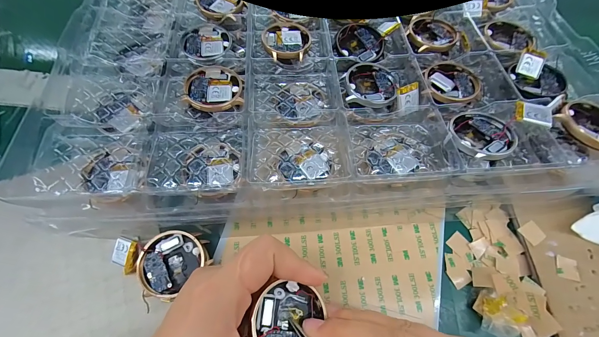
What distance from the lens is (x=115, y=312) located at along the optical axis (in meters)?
0.192

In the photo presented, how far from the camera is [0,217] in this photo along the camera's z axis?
217 millimetres

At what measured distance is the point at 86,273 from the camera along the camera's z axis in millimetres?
202

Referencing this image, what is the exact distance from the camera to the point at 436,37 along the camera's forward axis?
0.870 ft

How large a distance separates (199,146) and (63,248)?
0.130 meters

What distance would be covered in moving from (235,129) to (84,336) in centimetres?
17.3

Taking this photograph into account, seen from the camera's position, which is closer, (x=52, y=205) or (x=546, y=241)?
(x=52, y=205)

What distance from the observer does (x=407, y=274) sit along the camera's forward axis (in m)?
0.210

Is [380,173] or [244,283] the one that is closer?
[244,283]

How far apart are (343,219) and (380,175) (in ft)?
0.183

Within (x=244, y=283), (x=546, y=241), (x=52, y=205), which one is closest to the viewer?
(x=244, y=283)

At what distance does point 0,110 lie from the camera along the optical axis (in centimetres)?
25.5

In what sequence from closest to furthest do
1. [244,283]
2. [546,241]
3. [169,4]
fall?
[244,283] → [546,241] → [169,4]

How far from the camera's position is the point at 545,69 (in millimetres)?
240

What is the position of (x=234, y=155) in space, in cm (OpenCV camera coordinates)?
(-4.7, -0.9, 20.0)

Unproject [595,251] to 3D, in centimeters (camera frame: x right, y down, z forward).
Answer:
(22.4, 6.3, 21.0)

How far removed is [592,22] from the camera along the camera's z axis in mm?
343

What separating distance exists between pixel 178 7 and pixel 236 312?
0.285 m

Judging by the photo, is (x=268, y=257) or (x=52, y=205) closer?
(x=268, y=257)

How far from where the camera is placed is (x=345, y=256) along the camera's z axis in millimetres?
214

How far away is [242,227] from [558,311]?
9.20 inches

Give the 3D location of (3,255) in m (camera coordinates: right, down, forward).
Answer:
(-0.224, 0.066, 0.209)

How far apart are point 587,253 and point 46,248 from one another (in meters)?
0.410
